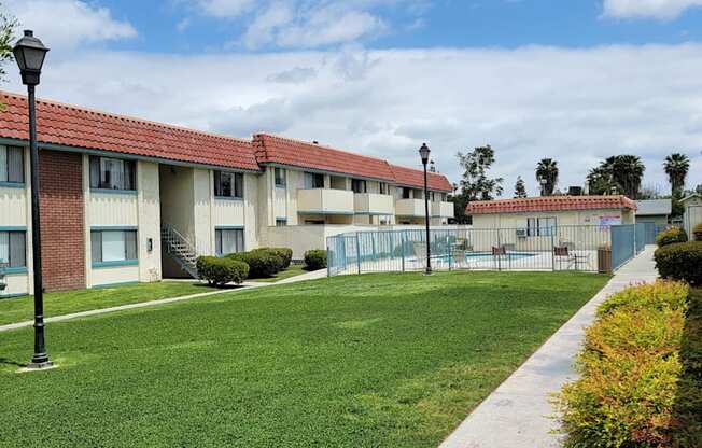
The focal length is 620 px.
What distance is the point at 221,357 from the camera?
882 cm

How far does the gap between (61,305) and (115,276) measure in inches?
236

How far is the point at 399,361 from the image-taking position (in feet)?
25.9

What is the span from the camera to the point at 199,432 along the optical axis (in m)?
5.41

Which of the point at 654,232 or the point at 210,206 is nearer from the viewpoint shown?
the point at 210,206

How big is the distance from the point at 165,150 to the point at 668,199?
5620cm

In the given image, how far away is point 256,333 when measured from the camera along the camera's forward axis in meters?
10.9

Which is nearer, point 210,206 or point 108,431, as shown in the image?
point 108,431

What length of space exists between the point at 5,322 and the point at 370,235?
57.9ft

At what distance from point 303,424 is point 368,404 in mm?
821

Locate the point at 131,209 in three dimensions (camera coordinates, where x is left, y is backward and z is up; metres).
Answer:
(8.98, -25.56, 0.60)

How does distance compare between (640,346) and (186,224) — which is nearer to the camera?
(640,346)

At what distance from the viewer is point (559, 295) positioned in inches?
581

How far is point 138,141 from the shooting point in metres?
25.5

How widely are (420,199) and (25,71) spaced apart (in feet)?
139

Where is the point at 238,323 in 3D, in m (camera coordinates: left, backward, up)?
(2.23, -12.38, -1.98)

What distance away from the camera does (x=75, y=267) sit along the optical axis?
2278 centimetres

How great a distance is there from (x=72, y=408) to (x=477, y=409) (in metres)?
4.10

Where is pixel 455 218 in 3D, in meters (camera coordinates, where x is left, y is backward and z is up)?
(-11.46, -68.12, 0.65)

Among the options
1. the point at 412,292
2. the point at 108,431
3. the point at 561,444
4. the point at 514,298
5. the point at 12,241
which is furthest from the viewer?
the point at 12,241

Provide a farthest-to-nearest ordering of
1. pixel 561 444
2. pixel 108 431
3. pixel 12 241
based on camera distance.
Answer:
1. pixel 12 241
2. pixel 108 431
3. pixel 561 444

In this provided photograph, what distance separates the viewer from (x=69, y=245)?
73.9 ft

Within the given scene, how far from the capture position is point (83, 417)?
6070mm
